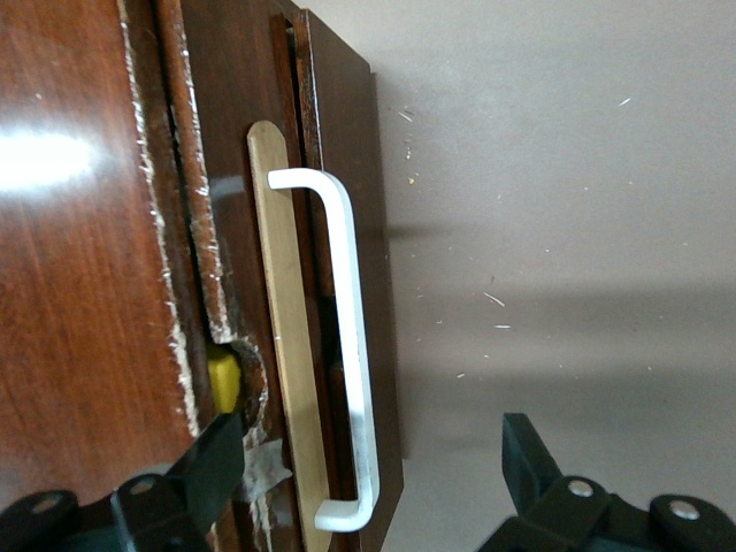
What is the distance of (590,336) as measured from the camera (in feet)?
1.016

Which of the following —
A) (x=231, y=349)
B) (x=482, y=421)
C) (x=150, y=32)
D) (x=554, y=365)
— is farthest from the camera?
(x=482, y=421)

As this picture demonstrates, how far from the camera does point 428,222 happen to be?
32.6 centimetres

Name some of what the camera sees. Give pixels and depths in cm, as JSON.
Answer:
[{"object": "white handle", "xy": [344, 344], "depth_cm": 19.3}]

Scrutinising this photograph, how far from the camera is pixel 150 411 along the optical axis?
0.519 feet

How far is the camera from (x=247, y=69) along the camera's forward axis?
0.565 ft

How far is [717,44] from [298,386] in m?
0.304

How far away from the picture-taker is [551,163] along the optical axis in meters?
0.295

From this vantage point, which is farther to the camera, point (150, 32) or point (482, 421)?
point (482, 421)

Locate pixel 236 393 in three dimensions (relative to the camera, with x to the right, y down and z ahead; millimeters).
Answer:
(-50, 42, 166)

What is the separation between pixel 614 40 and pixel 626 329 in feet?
0.608

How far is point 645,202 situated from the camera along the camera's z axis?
11.19 inches

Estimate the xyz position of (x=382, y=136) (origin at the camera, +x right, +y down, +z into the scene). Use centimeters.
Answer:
(0.8, -10.5, 32.3)

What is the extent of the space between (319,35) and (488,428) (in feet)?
0.957

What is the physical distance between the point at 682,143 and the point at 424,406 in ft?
0.828

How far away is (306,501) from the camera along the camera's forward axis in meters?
0.195

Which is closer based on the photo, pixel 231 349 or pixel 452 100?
pixel 231 349

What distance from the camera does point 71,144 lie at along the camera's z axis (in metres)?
0.145
